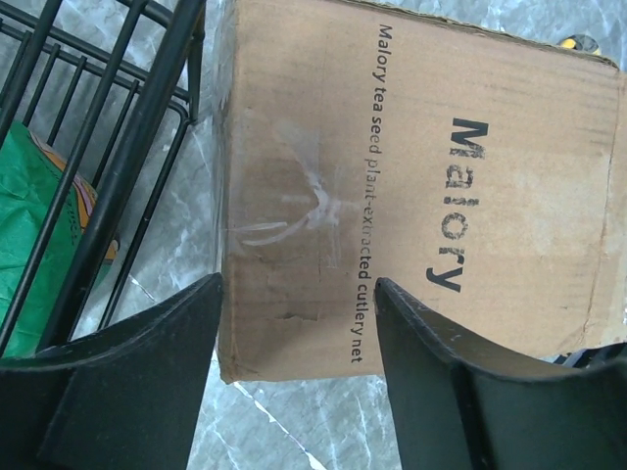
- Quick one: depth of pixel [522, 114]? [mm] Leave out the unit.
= 193
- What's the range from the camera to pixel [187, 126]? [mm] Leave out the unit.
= 238
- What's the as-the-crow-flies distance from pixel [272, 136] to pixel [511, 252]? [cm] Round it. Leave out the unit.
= 14
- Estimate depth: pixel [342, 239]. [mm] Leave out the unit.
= 169
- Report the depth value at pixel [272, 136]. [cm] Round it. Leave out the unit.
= 16
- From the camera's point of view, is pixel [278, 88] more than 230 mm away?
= No
